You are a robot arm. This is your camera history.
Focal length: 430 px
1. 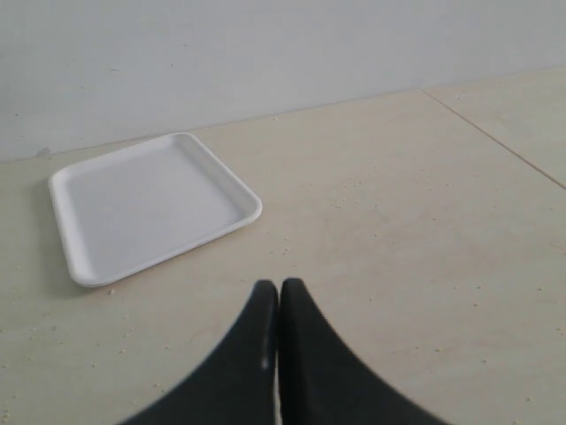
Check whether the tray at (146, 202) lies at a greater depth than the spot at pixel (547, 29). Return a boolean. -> False
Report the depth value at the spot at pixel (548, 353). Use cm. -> About 30.1 centimeters.
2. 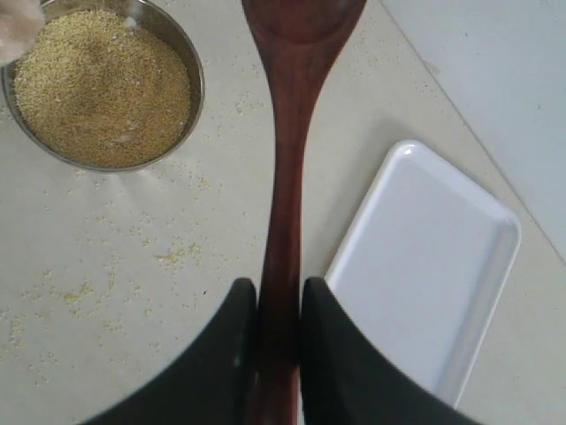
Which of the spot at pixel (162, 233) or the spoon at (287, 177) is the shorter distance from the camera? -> The closer one is the spoon at (287, 177).
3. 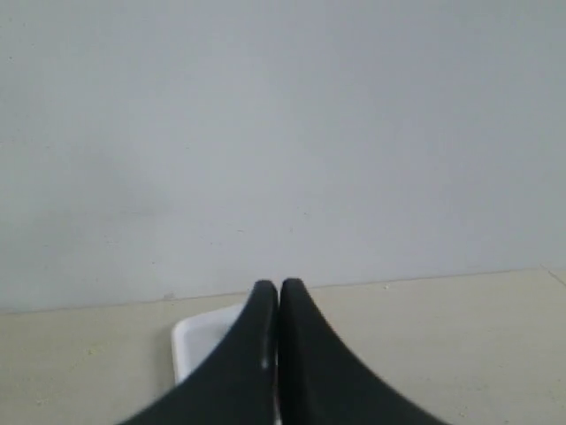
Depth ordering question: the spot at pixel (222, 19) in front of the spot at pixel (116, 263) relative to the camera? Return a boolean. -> True
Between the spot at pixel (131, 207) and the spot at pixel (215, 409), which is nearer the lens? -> I'd say the spot at pixel (215, 409).
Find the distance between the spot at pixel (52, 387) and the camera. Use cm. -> Approximately 53.5 centimeters.
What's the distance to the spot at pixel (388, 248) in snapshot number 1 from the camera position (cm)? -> Depth: 40.5 centimeters.
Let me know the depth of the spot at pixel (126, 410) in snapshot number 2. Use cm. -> It's about 6.1 centimeters away.
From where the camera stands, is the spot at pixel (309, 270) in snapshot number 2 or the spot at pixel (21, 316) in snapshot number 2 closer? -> Closer: the spot at pixel (21, 316) in snapshot number 2
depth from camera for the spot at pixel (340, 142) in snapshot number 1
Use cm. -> 59.3 centimeters.
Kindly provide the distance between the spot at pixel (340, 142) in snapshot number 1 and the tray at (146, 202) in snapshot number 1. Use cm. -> About 26.5 centimeters, straight-line.
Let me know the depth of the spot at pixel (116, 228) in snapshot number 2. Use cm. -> 37.3 centimeters.
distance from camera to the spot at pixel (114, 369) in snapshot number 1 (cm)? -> Roughly 32.6 centimeters.
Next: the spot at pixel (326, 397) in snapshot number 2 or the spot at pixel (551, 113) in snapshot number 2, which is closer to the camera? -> The spot at pixel (326, 397) in snapshot number 2.
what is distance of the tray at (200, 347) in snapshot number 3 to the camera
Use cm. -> The tray at (200, 347) in snapshot number 3 sits about 57.4 centimeters away.
